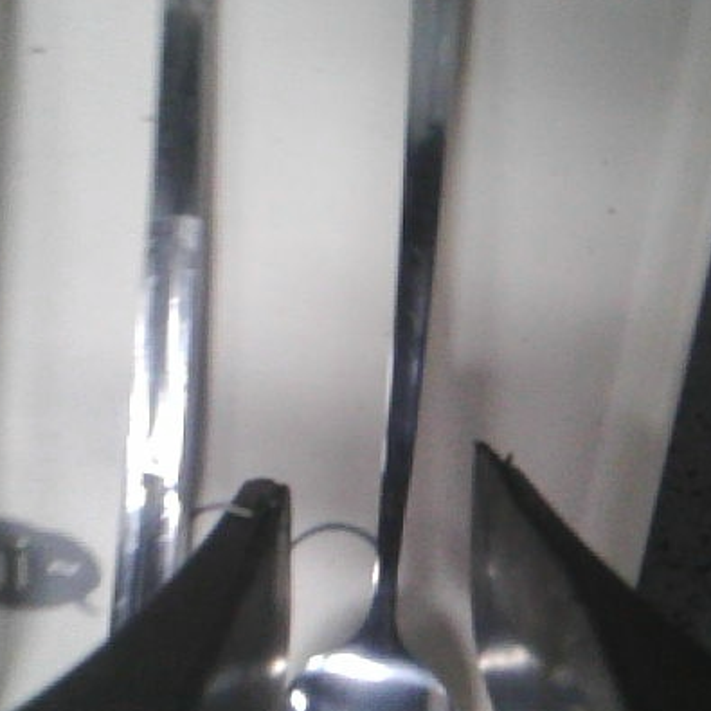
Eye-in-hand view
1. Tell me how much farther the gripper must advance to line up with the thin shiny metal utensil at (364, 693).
34 millimeters
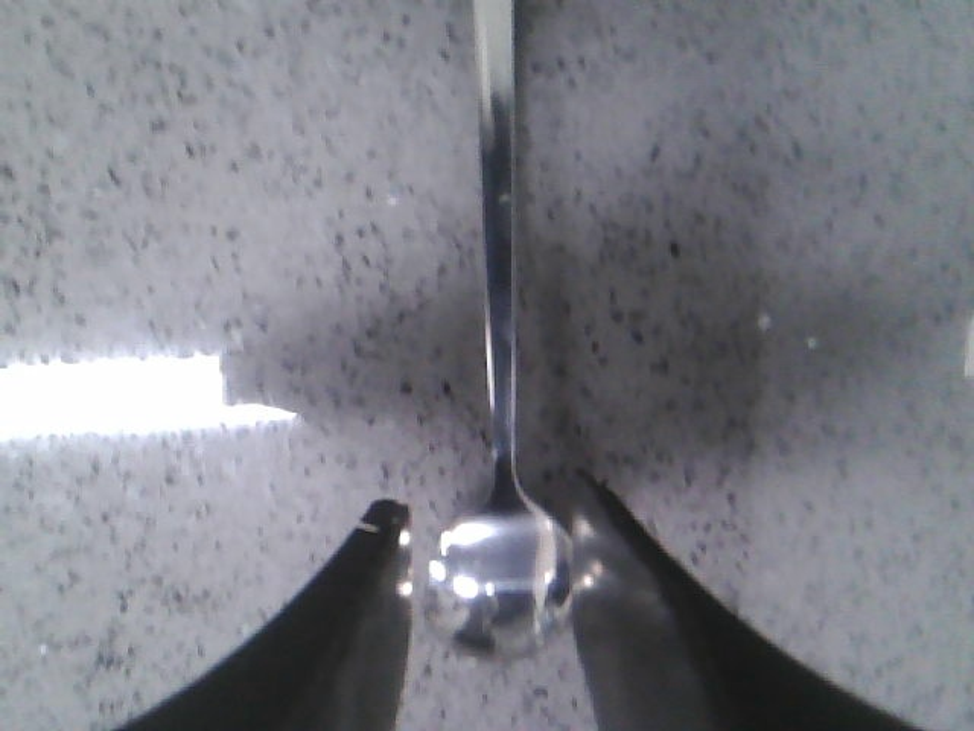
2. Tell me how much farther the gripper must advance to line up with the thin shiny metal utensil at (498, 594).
42 millimeters
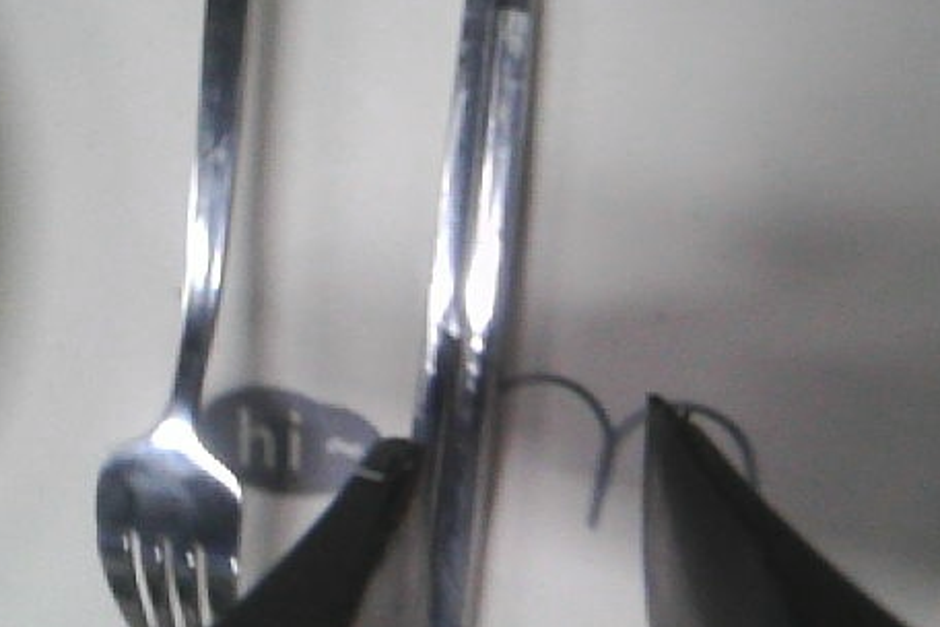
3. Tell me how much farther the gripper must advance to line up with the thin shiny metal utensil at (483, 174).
47 millimeters
